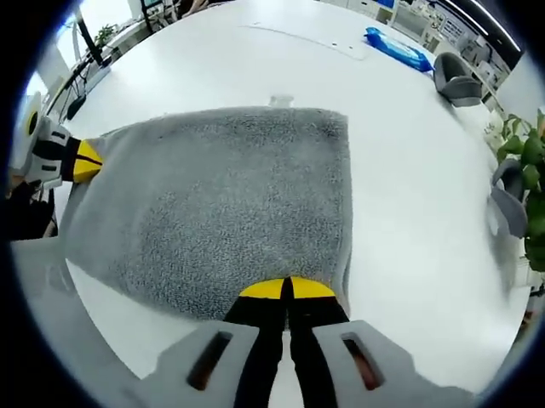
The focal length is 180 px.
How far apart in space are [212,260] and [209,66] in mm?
261

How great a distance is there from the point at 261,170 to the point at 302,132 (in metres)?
0.052

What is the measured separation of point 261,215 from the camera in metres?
0.127

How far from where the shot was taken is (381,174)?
152 millimetres

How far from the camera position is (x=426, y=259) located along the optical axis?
128 mm

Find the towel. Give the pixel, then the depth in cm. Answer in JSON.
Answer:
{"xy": [220, 204], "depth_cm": 12.9}

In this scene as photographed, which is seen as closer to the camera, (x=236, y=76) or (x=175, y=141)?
(x=175, y=141)

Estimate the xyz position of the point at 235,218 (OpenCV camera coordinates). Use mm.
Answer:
(-33, 15, 125)

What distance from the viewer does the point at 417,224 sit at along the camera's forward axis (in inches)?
5.45

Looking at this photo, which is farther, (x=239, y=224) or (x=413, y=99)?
(x=413, y=99)

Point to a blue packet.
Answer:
(397,50)

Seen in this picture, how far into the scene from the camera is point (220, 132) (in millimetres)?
149

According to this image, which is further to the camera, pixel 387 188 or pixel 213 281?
pixel 387 188

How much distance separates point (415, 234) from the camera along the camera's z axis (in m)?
0.136

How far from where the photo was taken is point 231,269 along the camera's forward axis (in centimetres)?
11.4

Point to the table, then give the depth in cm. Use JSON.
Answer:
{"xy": [410, 220], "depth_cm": 14.0}

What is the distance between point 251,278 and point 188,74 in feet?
0.918

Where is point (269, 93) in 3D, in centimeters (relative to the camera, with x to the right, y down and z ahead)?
(-1.4, -11.7, 17.7)

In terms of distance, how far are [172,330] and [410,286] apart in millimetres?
216

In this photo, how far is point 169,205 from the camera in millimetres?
127
